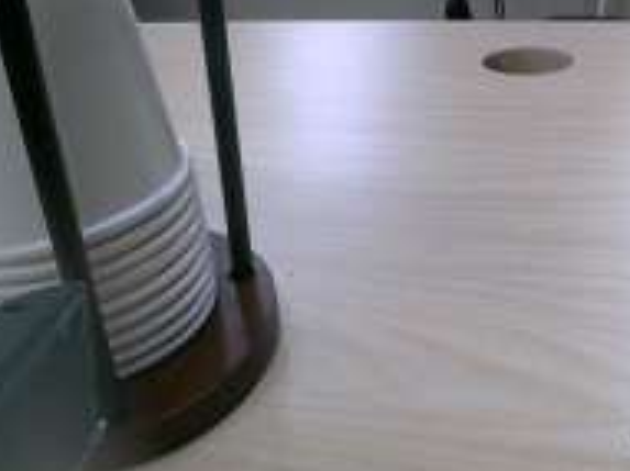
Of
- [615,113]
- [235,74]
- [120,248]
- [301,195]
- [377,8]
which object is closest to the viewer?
[120,248]

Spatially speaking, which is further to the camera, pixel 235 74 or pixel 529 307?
pixel 235 74

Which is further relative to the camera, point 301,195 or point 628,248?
point 301,195

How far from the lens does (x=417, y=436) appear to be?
0.570ft

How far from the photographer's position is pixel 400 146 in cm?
32.5

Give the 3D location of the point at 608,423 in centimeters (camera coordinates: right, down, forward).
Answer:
(7.1, 4.6, 17.2)

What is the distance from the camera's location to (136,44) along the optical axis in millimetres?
171

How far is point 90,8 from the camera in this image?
0.15 meters

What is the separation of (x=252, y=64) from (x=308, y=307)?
10.53 inches

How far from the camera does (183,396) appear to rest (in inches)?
6.94

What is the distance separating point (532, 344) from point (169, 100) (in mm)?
275

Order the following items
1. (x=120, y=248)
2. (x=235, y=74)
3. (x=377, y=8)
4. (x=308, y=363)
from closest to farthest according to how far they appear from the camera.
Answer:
(x=120, y=248), (x=308, y=363), (x=235, y=74), (x=377, y=8)

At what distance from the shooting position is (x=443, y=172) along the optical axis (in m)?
0.30

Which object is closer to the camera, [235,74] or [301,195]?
[301,195]

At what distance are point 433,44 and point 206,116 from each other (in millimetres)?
161

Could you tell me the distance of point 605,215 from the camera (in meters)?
0.26

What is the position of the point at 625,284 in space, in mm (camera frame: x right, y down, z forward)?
(95, 15, 220)

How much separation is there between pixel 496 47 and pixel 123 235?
330mm

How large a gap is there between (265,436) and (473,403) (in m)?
0.05

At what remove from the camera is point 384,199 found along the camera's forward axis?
0.928 ft

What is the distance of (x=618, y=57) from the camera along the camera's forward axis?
1.316ft

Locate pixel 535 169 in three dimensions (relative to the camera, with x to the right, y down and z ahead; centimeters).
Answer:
(8.9, -2.6, 29.3)

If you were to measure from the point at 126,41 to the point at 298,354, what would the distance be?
0.10m
